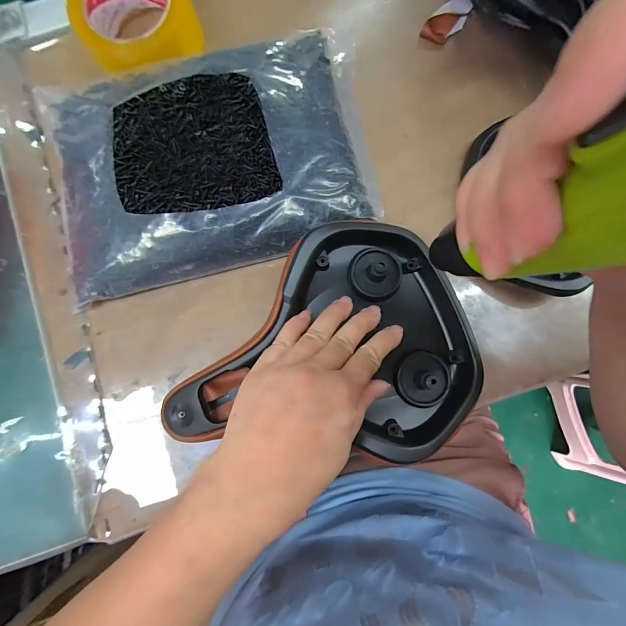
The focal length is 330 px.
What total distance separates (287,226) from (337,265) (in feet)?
0.192

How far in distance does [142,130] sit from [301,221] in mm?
160

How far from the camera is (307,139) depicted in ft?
0.928

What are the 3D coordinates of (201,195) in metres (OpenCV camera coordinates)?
(-0.096, -0.101, 0.282)

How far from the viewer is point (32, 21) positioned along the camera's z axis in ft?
1.096

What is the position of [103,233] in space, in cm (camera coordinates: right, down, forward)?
(-18.2, -6.9, 28.3)

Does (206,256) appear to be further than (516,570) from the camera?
Yes

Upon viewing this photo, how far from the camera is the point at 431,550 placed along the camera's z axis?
19.2 centimetres

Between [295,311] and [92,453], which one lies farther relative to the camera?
[92,453]

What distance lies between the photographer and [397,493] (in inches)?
12.12

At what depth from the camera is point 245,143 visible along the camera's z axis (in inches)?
10.92

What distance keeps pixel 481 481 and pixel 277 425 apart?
272mm

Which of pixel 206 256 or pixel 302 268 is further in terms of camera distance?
pixel 206 256

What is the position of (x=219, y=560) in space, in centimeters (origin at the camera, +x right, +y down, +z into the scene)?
(-4.8, 12.6, 16.6)

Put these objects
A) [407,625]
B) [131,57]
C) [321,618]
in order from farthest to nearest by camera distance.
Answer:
[131,57]
[321,618]
[407,625]

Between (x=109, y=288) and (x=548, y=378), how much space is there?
1.320 feet

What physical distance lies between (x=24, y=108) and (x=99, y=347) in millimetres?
252

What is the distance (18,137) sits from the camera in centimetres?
31.7

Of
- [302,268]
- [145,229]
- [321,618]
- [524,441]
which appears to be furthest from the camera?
[524,441]

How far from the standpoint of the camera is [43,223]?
317 mm

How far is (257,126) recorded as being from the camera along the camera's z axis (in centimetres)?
27.8

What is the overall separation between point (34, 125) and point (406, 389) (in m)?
0.429

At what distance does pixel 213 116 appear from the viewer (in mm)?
284
